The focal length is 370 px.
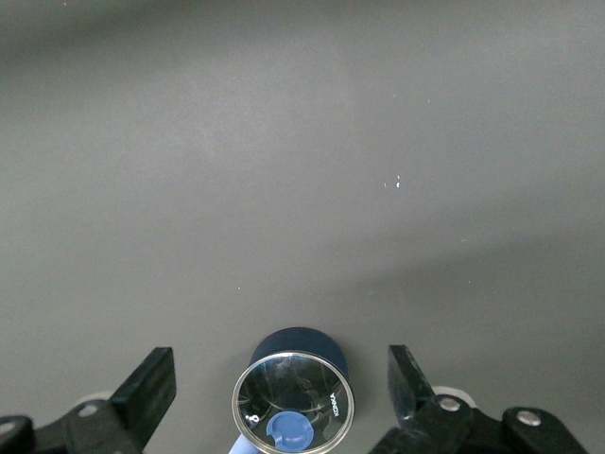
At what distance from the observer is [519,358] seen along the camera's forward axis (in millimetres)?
566

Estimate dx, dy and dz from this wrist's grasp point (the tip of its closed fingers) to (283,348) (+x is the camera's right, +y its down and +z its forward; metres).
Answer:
(-0.021, 0.103, 0.349)

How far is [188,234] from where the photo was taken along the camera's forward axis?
552mm

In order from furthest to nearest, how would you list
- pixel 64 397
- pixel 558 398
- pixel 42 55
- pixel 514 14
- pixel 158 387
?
pixel 64 397, pixel 558 398, pixel 42 55, pixel 514 14, pixel 158 387

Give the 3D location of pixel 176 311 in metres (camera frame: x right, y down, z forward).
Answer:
(-0.205, 0.128, 0.579)

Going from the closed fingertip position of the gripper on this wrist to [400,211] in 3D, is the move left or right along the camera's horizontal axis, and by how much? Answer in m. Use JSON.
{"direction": "right", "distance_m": 0.147}

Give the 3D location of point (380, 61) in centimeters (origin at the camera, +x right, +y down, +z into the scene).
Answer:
(10.1, -22.9, 49.1)

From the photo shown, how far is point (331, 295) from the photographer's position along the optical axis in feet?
1.839

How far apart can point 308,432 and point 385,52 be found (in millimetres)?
505

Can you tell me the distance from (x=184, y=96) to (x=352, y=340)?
439 millimetres

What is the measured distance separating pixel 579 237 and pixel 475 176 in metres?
0.179

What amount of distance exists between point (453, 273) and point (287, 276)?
0.248 m

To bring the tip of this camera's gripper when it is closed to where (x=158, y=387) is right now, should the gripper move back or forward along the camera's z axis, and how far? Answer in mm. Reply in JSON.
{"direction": "back", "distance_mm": 27}

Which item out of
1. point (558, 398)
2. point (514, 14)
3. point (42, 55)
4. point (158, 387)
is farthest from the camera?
point (558, 398)

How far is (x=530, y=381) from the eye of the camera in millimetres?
573

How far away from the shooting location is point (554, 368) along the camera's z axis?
56.6 centimetres

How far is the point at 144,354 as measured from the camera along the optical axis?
59.7 cm

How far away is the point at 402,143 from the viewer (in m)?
0.511

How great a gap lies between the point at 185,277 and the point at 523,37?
58.0 cm

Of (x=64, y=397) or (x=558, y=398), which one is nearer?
(x=558, y=398)

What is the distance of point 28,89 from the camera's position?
1.713 ft

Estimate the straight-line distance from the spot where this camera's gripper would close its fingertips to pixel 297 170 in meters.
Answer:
0.391

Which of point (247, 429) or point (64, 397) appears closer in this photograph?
point (247, 429)

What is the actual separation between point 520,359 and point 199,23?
0.683m

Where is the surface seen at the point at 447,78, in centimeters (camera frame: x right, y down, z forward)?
(19.1, -20.6, 49.0)

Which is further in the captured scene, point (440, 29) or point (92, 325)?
point (92, 325)

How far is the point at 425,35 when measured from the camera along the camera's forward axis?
0.481 meters
